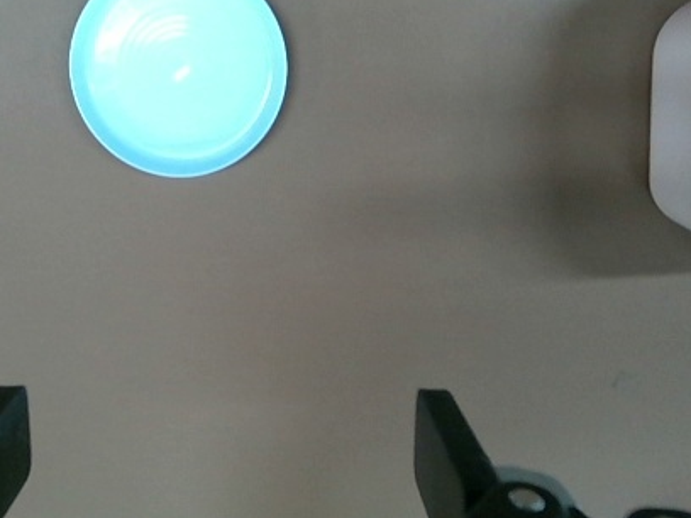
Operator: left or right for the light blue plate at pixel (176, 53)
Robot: Left
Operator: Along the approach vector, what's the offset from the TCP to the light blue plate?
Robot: Around 41.2 centimeters
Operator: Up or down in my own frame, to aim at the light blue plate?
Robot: Up
